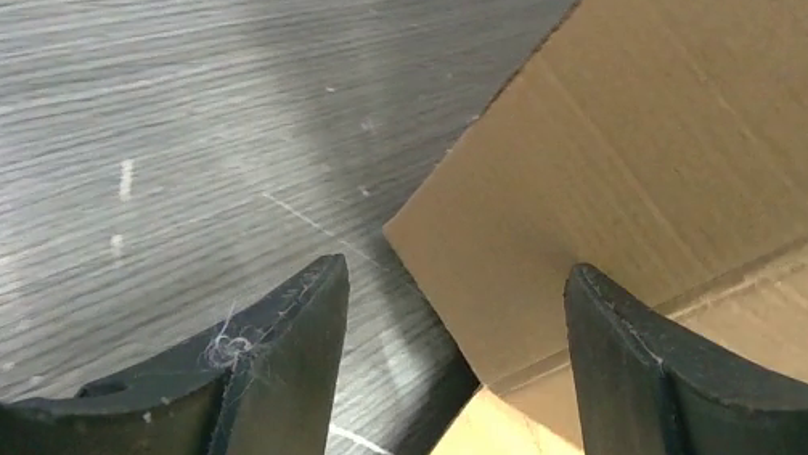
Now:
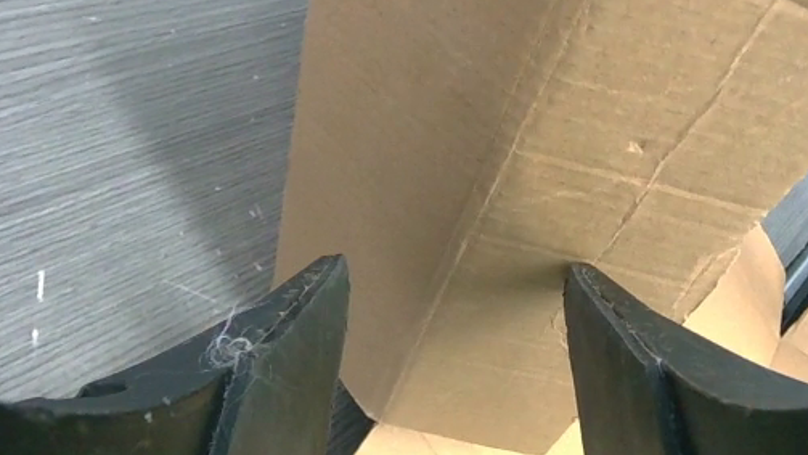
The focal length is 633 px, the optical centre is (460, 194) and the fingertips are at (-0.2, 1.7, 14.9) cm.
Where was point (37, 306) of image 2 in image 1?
[121, 205]
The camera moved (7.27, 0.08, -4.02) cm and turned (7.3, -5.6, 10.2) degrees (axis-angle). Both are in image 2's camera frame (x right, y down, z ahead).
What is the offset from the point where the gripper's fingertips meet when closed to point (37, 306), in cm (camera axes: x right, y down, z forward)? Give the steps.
Match in image 1: (121, 205)
Lens distortion: small
With the camera's turn undone = (121, 205) rotated by (-7.3, 5.6, -10.2) degrees = (206, 337)
Disparity in x = 206 − 37 = 169 px
Pixels from centre = 206 − 460 = -254 px
Depth = (focal length × move right − pixels from centre × move ahead) / disparity = (633 × 7.27 − (-254) × (-4.02)) / 169 = (4601.91 − 1021.08) / 169 = 3580.83 / 169 = 21.2 cm
Right of the camera ≈ -14.4 cm
Down from the camera ≈ 3.8 cm
Offset = (right, down, depth) − fingertips = (-14.4, 3.8, 21.2) − (-0.2, 1.7, 14.9) = (-14.2, 2.1, 6.3) cm
Between the fingers? no
